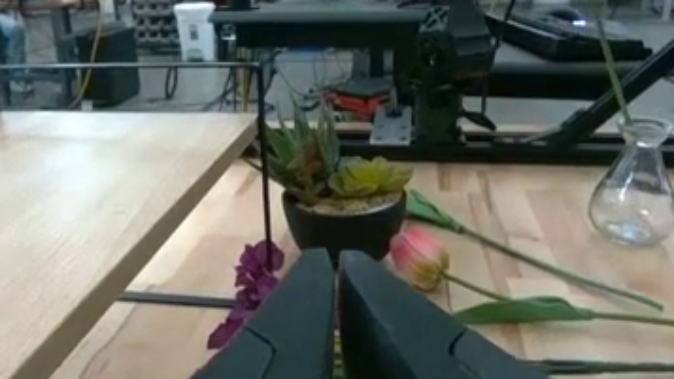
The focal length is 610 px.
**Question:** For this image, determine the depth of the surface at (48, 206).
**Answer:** 0.260 metres

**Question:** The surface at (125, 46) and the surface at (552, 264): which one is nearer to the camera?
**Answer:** The surface at (552, 264)

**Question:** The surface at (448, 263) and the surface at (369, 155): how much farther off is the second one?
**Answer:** 0.301 metres

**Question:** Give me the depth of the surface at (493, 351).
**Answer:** 0.070 metres

